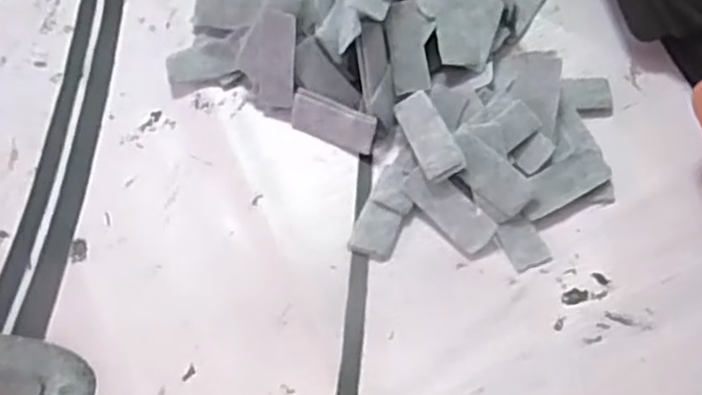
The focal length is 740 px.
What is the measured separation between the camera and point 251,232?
13.82 inches

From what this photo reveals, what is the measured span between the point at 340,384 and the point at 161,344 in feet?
0.265

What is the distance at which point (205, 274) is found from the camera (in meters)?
0.341

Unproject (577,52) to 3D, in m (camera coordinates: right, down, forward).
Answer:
(0.121, -0.077, 0.396)

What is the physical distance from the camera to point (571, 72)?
1.279ft

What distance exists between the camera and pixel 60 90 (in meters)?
0.402

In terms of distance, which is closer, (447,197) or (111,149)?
(447,197)

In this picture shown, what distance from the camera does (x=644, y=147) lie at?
0.363 metres

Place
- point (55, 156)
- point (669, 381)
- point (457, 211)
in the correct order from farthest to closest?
1. point (55, 156)
2. point (457, 211)
3. point (669, 381)

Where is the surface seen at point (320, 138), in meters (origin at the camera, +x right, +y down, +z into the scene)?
(-0.015, -0.030, 0.374)

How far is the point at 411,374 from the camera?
12.13 inches

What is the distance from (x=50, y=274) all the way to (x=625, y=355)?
0.846 ft

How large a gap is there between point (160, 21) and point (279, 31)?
0.314ft

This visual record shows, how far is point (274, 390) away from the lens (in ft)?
1.017

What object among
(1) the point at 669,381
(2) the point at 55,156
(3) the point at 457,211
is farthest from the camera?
(2) the point at 55,156

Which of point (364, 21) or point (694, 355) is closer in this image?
point (694, 355)

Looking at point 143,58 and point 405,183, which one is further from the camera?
point 143,58

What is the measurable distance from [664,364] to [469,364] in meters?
0.079

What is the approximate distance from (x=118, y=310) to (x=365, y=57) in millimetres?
165

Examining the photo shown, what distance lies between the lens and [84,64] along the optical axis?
41.1 cm

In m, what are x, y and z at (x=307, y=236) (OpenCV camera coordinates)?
(-0.020, 0.018, 0.346)

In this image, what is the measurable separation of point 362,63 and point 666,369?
0.629 feet

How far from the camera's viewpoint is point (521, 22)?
402mm
